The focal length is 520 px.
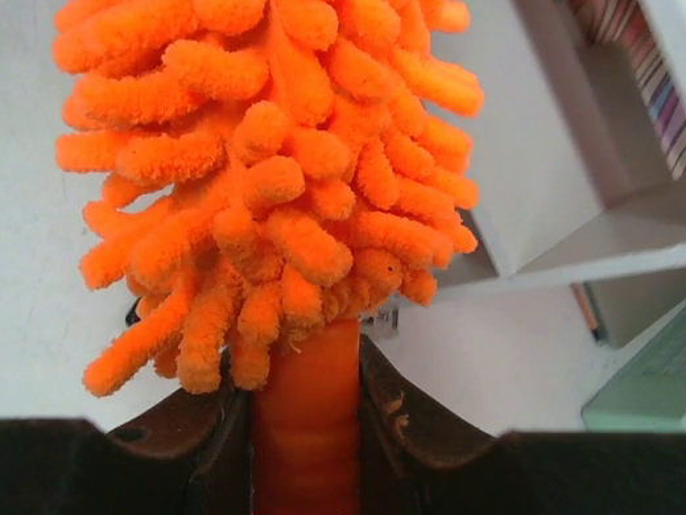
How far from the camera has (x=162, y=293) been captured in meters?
0.104

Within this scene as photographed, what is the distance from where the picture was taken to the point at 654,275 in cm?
58.3

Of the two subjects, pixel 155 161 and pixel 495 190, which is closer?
pixel 155 161

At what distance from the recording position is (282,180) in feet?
0.289

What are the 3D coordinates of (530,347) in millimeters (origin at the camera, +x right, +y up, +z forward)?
(172, -83, 486)

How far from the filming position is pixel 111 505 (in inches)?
1.62

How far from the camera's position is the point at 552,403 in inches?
19.18

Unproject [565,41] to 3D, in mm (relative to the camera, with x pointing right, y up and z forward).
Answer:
(156, 151, 381)

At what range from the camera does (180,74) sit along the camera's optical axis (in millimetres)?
88

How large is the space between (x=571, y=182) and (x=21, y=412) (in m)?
0.367

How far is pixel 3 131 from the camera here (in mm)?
301

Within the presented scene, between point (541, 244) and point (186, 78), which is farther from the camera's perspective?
point (541, 244)

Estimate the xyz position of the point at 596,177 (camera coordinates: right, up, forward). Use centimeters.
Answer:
(17.5, 5.5, 37.1)

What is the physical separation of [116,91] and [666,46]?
21.1 centimetres

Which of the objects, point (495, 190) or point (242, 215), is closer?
point (242, 215)

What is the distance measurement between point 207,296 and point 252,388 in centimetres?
2.0

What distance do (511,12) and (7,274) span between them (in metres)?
0.355

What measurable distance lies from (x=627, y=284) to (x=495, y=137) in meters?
0.321

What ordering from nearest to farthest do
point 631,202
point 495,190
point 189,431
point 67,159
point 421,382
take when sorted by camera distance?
point 189,431
point 67,159
point 495,190
point 631,202
point 421,382

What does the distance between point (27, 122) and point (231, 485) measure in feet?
1.020

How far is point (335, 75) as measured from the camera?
0.097 metres

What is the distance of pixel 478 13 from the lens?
34.0 centimetres

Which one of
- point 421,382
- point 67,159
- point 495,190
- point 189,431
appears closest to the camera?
point 189,431
